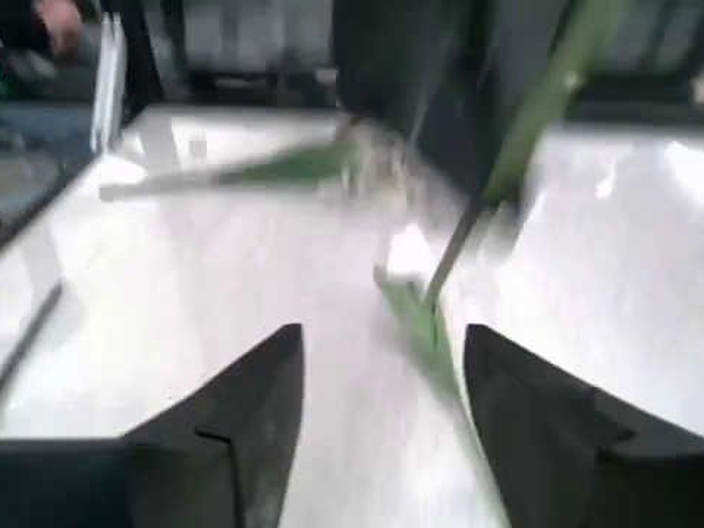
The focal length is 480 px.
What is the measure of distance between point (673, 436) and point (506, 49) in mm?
115

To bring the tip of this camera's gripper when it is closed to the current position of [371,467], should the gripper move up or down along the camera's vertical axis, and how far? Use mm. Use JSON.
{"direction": "down", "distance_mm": 90}

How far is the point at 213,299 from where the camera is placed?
1.135 feet

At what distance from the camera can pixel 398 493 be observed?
242mm

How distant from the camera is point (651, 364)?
0.308 m

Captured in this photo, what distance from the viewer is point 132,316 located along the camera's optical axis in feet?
1.094

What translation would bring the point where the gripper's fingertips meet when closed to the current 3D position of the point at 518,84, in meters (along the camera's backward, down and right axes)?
(-0.029, -0.071, 0.040)

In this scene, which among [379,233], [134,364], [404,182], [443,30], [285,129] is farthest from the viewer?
[285,129]

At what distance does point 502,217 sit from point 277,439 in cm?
8.5

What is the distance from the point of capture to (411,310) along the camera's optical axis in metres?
0.317

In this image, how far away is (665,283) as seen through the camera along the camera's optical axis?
36.7 centimetres

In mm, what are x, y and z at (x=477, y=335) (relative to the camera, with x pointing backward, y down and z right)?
(-100, 15, 26)

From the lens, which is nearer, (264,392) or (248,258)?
(264,392)

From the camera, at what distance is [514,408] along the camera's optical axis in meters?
0.080

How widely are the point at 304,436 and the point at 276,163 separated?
11.30 inches

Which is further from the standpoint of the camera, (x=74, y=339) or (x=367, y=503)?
(x=74, y=339)

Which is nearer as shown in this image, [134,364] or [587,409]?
[587,409]

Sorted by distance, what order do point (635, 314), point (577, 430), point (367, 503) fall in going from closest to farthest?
point (577, 430) < point (367, 503) < point (635, 314)

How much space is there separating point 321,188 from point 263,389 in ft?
1.305

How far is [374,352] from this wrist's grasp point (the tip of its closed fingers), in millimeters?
206

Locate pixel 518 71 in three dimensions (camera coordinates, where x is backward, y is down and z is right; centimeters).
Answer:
(-13.9, -5.6, 4.8)

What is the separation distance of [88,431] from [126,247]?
17.4 centimetres

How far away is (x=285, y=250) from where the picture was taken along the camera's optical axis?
15.41 inches

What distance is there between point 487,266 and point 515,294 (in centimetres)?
3.4

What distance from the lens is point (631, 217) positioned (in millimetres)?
433

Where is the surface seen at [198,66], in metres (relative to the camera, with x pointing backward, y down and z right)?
(-0.605, -0.255, -0.198)

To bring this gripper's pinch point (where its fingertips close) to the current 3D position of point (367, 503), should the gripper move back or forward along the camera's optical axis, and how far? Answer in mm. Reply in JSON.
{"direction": "forward", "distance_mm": 129}
